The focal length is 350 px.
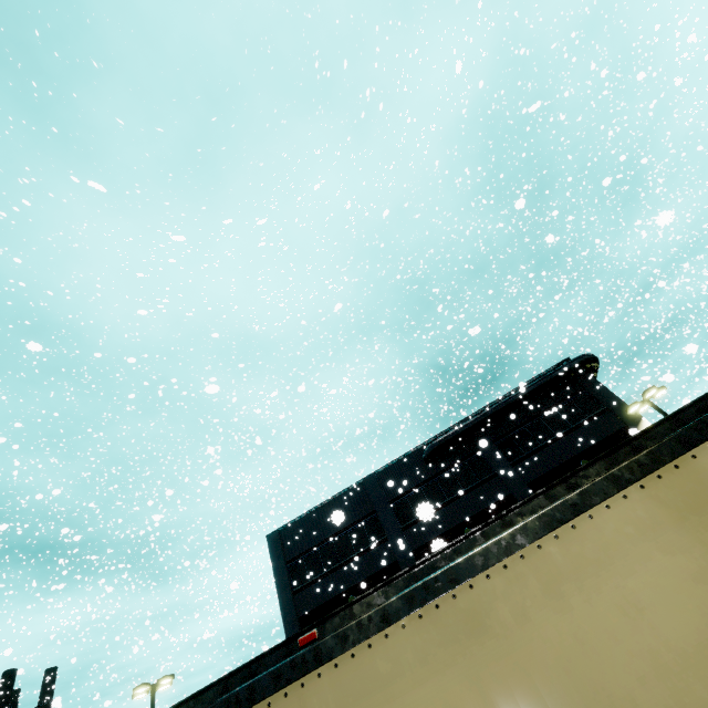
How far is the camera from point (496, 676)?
190cm

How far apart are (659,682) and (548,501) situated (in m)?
0.89

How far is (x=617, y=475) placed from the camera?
222cm

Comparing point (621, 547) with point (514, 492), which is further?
point (514, 492)

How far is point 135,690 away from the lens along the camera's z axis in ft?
67.3

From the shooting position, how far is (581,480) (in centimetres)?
232

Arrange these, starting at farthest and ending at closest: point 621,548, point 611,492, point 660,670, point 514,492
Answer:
point 514,492 > point 611,492 > point 621,548 > point 660,670

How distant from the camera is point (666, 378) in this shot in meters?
4.80

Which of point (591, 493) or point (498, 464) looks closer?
point (591, 493)

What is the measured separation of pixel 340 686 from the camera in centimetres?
211

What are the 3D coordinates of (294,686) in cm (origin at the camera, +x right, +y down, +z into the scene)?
(-37, 206, 219)

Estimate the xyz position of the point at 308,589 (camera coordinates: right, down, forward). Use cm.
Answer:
(-290, 1485, 2236)

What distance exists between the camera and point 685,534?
1.95 meters

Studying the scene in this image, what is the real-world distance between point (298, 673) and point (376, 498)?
76.1ft

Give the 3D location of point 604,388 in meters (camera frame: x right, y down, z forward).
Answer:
(16.15, 2.25, 22.81)

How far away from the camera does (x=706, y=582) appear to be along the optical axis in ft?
5.97

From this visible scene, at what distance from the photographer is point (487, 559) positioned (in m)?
2.21

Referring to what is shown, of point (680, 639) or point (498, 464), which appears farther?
point (498, 464)

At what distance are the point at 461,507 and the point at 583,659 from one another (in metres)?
22.3

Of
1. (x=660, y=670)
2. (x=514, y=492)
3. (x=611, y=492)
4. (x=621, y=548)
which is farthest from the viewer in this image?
(x=514, y=492)

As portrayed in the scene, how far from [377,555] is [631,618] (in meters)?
23.1

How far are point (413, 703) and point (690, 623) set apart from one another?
148 cm

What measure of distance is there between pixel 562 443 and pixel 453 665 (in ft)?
78.3
